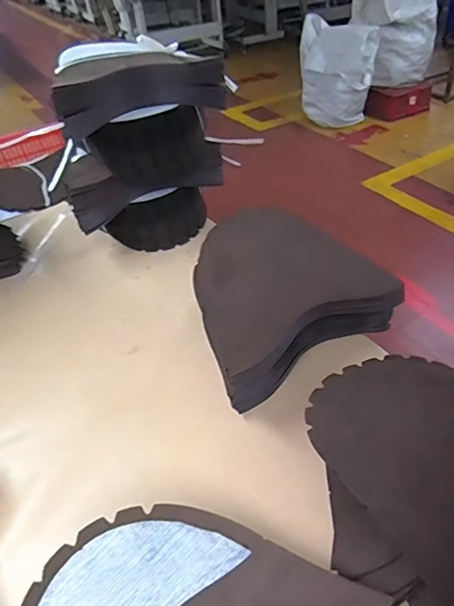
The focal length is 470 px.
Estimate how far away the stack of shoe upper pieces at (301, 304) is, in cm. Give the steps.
Opposite edges: (225, 391), (404, 284)
Real size: about 27.3 cm
Size in the image = sqrt((404 - 225)^2 + (391 - 284)^2) = 209 px
Distance from the camera = focal length * real size / size in the image = 470 * 27.3 / 209 = 61.4 cm
